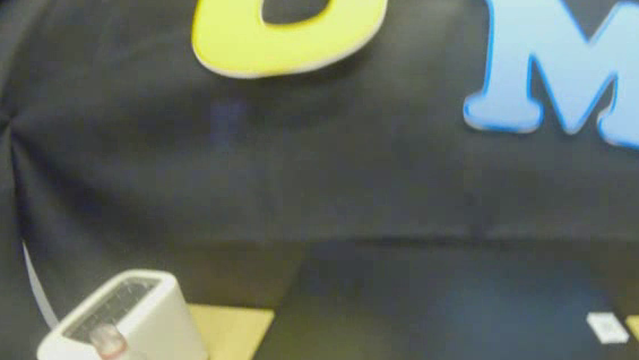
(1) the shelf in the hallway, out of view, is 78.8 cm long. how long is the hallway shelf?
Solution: 78.8 cm
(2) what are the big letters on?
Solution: they're on the dark cloth hanging at the back.
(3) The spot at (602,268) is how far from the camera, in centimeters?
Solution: About 49.7 cm from the camera.
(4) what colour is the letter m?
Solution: the m is blue.
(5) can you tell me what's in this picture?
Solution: it's a slightly blurry view of a black cloth backdrop with big colourful letters on it, and a rounded appliance at the lower left.
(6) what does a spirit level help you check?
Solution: it helps you check whether a surface is level or upright.
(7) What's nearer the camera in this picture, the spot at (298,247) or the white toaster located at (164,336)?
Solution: The white toaster located at (164,336) is the nearer one.
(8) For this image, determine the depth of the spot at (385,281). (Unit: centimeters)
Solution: Approximately 33.9 cm.
